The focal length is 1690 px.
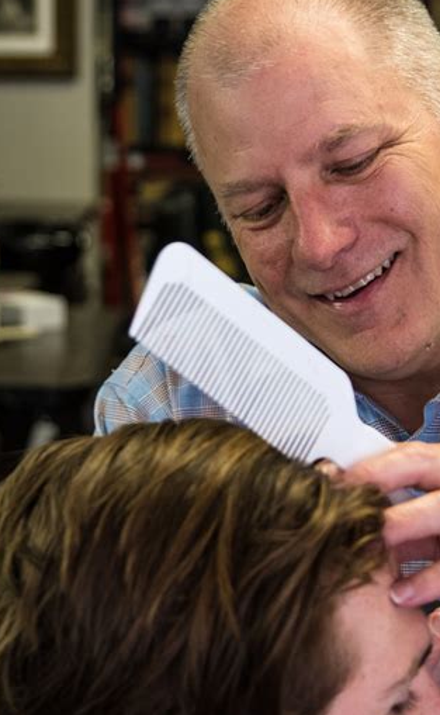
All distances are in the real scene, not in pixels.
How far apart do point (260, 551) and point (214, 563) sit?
0.12 feet

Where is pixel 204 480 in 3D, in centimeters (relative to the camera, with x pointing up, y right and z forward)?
(-9, -1, 127)

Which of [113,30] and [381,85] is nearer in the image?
[381,85]

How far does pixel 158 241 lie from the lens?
20.7 feet

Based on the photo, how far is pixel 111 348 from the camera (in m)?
5.15

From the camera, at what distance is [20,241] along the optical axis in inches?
272

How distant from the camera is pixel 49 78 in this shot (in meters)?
8.33

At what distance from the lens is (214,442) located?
4.27ft

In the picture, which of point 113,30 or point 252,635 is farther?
point 113,30

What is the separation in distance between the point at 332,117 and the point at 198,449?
458 millimetres

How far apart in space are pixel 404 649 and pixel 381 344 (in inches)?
16.7

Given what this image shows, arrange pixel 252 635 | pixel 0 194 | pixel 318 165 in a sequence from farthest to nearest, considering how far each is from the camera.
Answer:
pixel 0 194 → pixel 318 165 → pixel 252 635

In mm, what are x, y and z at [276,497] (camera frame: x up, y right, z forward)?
(-104, 42, 1266)

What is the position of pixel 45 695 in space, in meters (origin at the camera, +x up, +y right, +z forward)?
(-0.25, -0.13, 1.27)

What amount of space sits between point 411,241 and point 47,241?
17.2 feet

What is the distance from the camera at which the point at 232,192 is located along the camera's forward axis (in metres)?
1.68

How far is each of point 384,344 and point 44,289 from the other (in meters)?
5.07

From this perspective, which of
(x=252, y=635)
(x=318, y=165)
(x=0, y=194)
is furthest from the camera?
(x=0, y=194)

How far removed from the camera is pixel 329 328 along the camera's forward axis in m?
1.70

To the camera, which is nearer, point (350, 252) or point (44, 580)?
point (44, 580)

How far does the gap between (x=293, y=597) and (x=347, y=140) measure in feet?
1.77

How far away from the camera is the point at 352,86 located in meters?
1.63

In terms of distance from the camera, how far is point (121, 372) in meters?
1.80
